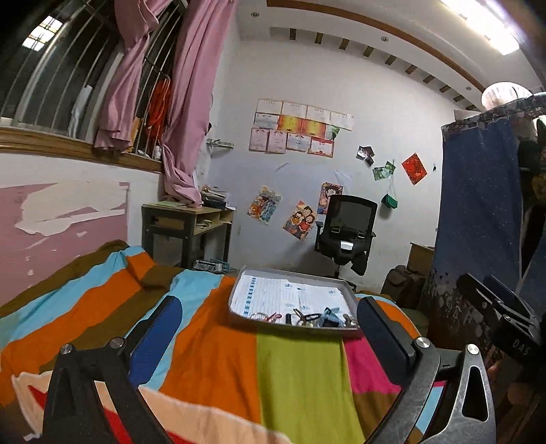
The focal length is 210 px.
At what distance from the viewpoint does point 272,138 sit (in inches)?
87.59

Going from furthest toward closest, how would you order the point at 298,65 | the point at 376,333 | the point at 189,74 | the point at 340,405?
the point at 298,65 → the point at 189,74 → the point at 340,405 → the point at 376,333

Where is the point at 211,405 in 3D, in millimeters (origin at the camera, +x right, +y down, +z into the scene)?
(-105, 300, 275)

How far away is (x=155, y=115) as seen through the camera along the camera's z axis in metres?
1.069

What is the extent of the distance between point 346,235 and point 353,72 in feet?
7.403

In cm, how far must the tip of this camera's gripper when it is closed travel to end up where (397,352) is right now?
8.5

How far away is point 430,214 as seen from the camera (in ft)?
7.335

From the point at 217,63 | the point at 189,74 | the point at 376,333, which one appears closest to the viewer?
the point at 376,333

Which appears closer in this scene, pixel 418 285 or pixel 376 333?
pixel 376 333

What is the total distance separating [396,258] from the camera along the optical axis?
2.364 meters

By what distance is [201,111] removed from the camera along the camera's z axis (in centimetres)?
144.4

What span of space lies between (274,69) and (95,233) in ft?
8.733

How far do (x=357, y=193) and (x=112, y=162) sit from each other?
2.355m

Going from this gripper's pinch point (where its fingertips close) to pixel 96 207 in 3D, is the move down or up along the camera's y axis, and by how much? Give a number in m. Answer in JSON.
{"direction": "up", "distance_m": 0.182}

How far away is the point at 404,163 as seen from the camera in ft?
7.101

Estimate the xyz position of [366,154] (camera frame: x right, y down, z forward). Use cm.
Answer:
(116.1, -99.3, 219.0)

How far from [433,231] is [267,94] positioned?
9.276ft

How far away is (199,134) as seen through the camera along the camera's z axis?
1.558m

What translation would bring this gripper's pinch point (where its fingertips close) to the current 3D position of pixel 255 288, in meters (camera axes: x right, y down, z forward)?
(-0.042, 0.113, 0.467)

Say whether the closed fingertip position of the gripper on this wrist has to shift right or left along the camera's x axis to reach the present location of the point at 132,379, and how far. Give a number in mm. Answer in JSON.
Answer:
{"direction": "left", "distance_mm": 52}

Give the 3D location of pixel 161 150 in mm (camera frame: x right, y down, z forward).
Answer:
(-794, -639, 1295)

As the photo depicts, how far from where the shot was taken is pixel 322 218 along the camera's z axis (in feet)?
7.699

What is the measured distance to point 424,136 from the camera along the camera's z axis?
2078 millimetres

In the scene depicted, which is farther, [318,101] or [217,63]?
[318,101]

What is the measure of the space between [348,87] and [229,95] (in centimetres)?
152.0

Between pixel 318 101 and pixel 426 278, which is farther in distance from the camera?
pixel 318 101

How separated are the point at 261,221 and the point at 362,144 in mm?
1542
